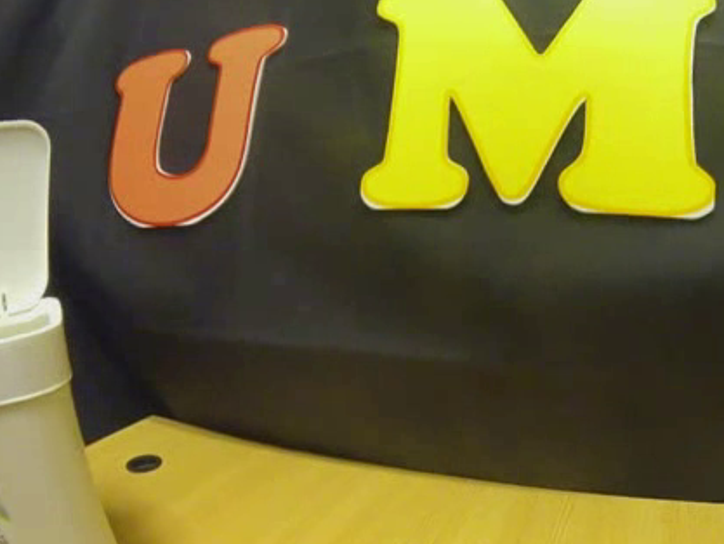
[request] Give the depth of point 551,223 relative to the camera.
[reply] 51.8 cm
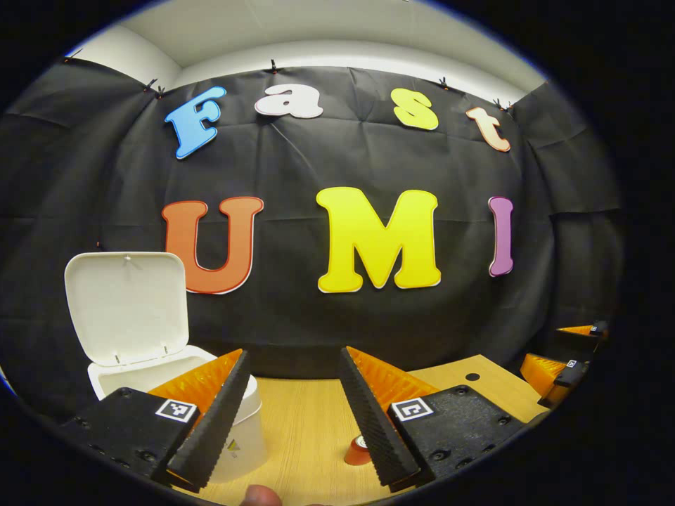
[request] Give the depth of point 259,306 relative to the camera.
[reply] 53.7 cm
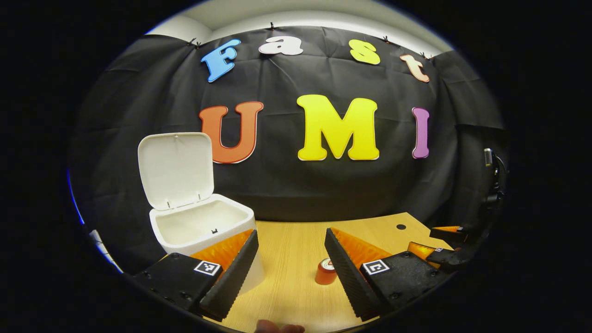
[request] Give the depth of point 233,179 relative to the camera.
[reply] 60.5 cm
